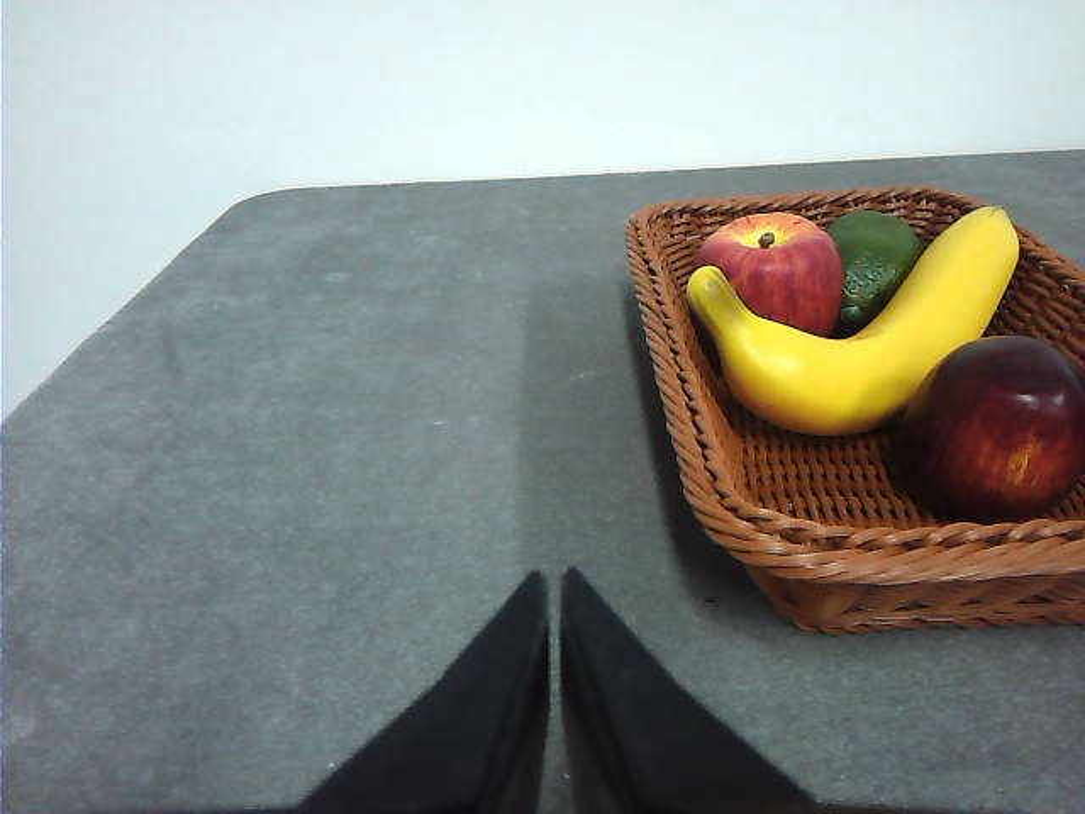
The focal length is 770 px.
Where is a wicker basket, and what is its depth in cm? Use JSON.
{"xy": [845, 555], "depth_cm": 20.4}
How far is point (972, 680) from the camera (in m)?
0.239
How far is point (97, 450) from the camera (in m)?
0.362
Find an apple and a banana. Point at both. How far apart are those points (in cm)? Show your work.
Apple: pixel (777, 258), depth ≈ 33.6 cm
Banana: pixel (816, 385), depth ≈ 29.8 cm
Gap in the image plane ≈ 5.7 cm
Depth gap = 33.6 - 29.8 = 3.8 cm
Total distance = sqrt(gap in the image plane^2 + depth gap^2) = sqrt(5.7^2 + 3.8^2) = 6.9 cm
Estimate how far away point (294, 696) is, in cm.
24.5
